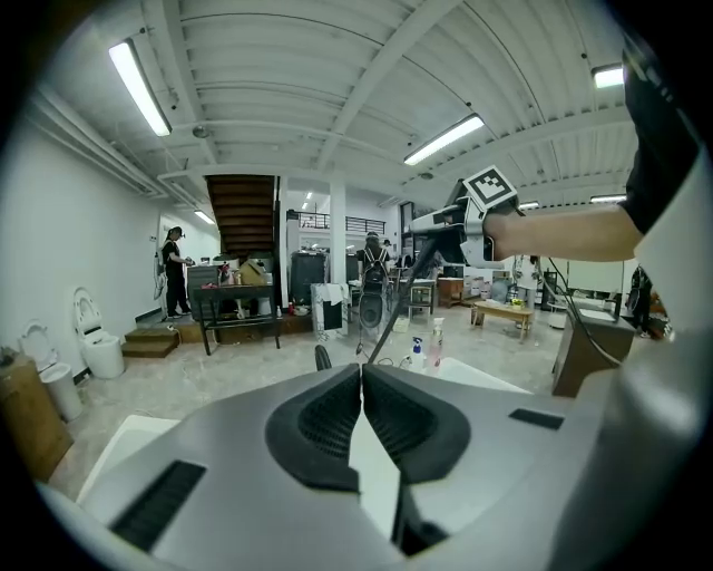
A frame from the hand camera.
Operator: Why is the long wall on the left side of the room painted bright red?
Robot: The wall on the left isn't red; it is white.
Operator: What's the distance to the point at (482, 240) from the camera position? Reply in plain English.
Robot: Approximately 0.7ft.
Operator: In the actual world, the point at (367, 189) is how far from the bottles seen at (435, 342)? Reply in plain English.
Robot: Straight line: 10.5ft.
Operator: Is the bottles seen at (435, 342) less than 0.9ft out from the lens? Write 1 for yes and 0 for no.
Robot: 0
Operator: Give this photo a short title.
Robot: Gripper view of a busy workshop
Operator: In this picture, how far from the camera is the point at (230, 211)? Reply in plain English.
Robot: Estimated at 9.0ft.
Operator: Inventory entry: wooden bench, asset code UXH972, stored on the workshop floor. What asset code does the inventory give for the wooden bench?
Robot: The inventory gives the wooden bench the asset code UXH972.
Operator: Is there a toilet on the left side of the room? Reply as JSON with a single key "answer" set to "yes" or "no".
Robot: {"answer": "yes"}
